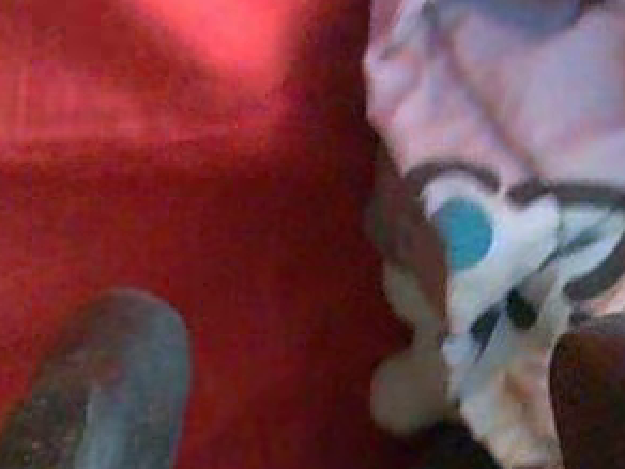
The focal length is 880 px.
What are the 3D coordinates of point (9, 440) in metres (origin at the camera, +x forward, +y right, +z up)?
(0.069, -0.025, -0.017)

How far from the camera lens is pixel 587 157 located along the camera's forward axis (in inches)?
11.89

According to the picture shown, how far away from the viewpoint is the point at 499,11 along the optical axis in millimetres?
323

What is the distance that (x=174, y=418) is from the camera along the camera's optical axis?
8.7 cm

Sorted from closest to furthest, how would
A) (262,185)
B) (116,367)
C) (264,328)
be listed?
(116,367) < (262,185) < (264,328)

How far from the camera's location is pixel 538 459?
12.64 inches

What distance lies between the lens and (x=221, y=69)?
0.924 feet

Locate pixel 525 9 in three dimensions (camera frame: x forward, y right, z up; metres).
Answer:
(0.322, 0.078, 0.082)

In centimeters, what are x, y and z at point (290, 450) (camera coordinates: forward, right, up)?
(48.2, -1.3, -12.2)

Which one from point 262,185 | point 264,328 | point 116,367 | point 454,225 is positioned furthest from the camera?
point 264,328

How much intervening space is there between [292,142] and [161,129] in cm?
6.6

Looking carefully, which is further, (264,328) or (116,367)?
(264,328)

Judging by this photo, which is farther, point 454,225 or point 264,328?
point 264,328

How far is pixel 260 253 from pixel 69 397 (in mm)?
292

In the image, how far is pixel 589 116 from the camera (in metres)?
0.30

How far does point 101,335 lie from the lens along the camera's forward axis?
0.09 m

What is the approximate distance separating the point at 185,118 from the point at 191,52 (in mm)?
27

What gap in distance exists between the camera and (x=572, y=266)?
0.31 metres

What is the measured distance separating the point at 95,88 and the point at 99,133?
1.9cm

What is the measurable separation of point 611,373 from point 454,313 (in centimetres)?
22.4

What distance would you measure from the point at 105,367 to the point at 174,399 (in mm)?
12

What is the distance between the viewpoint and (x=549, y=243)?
305 millimetres

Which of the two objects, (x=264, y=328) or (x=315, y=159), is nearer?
(x=315, y=159)
